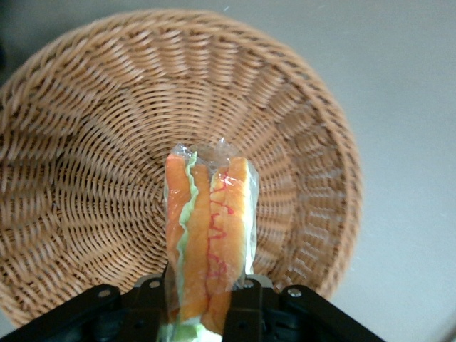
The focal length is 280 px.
Does the plastic-wrapped sandwich at pixel <211, 195> stretch wider than 0.02 meters? (Y/N)
Answer:
Y
